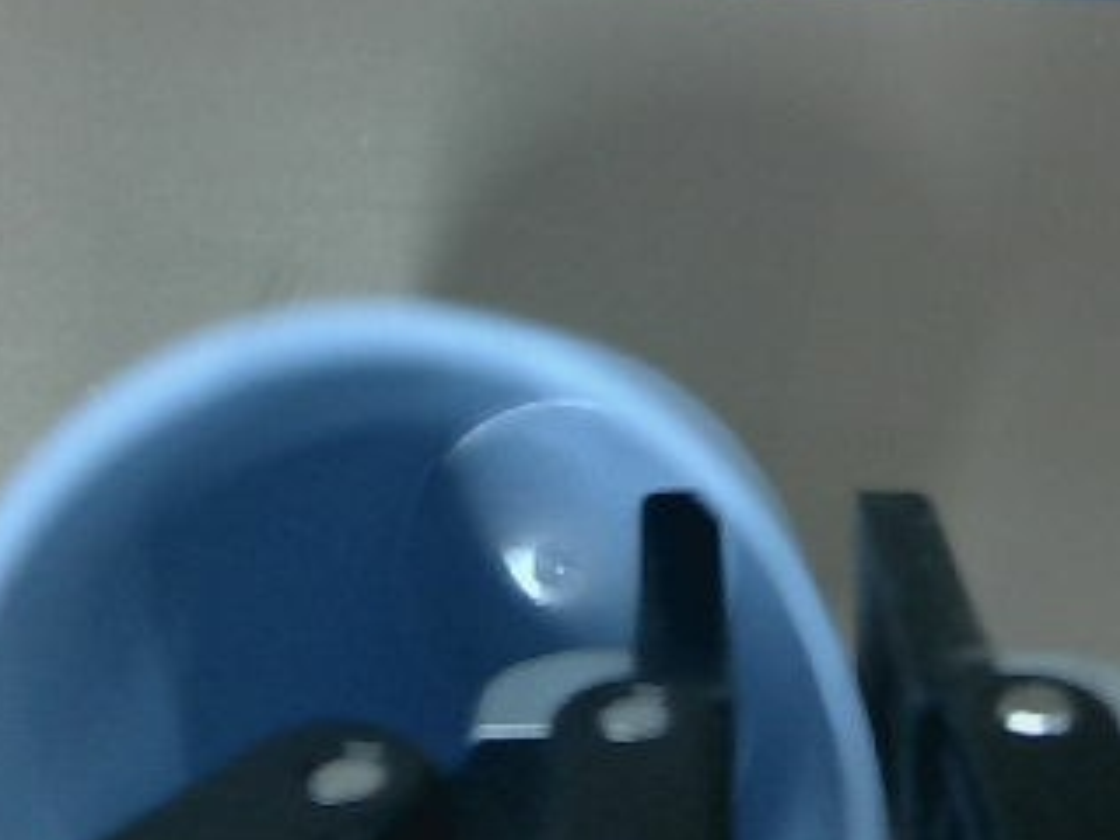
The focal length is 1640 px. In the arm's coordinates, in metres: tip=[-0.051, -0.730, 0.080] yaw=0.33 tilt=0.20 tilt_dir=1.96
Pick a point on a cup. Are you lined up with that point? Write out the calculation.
Cup: pixel (348, 505)
Spot straight below the gripper: (794, 597)
Error right in the image ≈ -0.055 m
Error up in the image ≈ 0.000 m
Image right, in the arm's axes = (cos(yaw), sin(yaw)) = (cos(0.33), sin(0.33)) = (0.946, 0.324)
Image up, in the arm's axes = (-sin(yaw), cos(yaw)) = (-0.324, 0.946)
Move = error right × image right + error up × image up = -0.055 × (0.946, 0.324) + 0.000 × (-0.324, 0.946) = (-0.052, -0.018) m
New position = tip + move = (-0.051, -0.730) + (-0.052, -0.018) = (-0.103, -0.748) m
Length of the move = √((-0.052)² + (-0.018)²) = 0.055 m
Lined up (within 0.02 m)? 0.055 ≥ 0.02, so no
